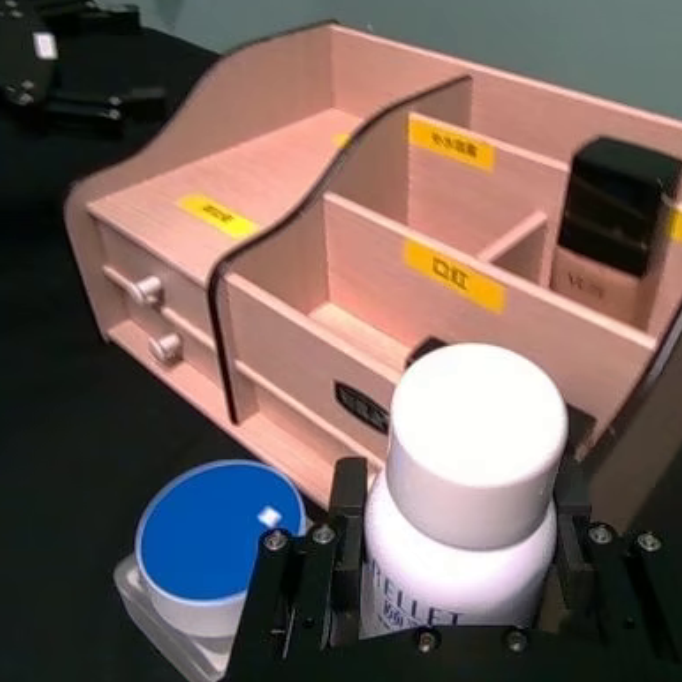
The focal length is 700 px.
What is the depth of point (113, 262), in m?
0.359
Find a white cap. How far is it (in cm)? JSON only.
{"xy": [476, 493], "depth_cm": 12.2}
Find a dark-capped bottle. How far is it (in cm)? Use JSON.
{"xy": [615, 234], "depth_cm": 25.9}
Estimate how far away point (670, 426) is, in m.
0.282
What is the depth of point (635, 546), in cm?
13.6
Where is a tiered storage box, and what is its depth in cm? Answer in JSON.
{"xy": [288, 174], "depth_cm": 37.6}
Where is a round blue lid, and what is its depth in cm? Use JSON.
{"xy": [218, 543], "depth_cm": 22.3}
